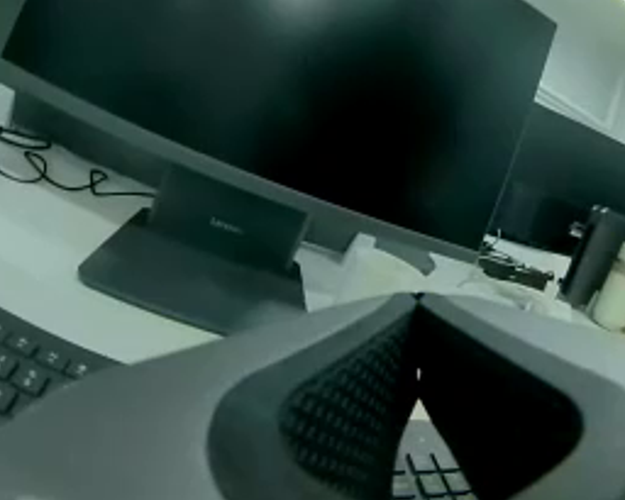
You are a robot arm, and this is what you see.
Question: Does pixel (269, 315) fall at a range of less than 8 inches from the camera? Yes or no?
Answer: No.

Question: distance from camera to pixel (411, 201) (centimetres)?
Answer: Roughly 36.6 centimetres.

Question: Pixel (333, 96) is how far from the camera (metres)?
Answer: The depth is 0.320 metres.

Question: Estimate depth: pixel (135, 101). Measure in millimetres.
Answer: I'd estimate 306 millimetres.

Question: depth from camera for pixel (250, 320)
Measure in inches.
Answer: The depth is 14.2 inches.

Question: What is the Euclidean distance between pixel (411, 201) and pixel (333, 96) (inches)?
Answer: Just about 5.2 inches.

